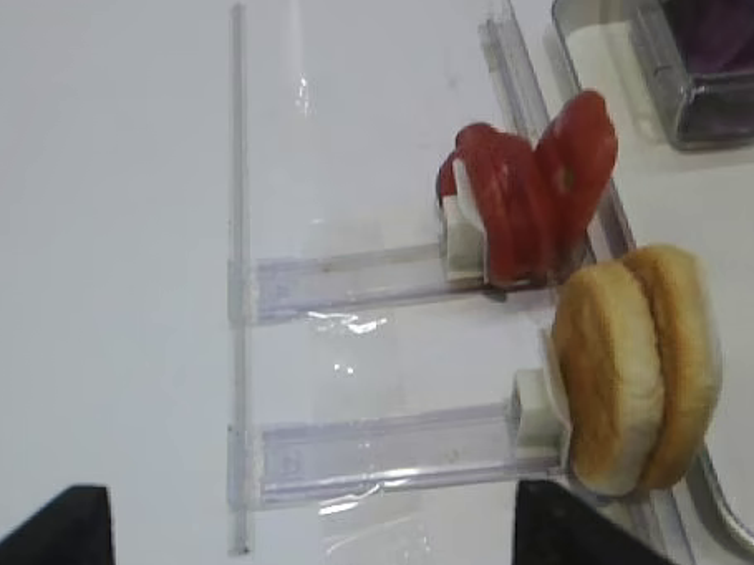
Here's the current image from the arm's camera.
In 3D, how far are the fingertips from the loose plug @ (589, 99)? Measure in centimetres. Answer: Can't see any loose plug
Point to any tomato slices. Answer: (531, 174)
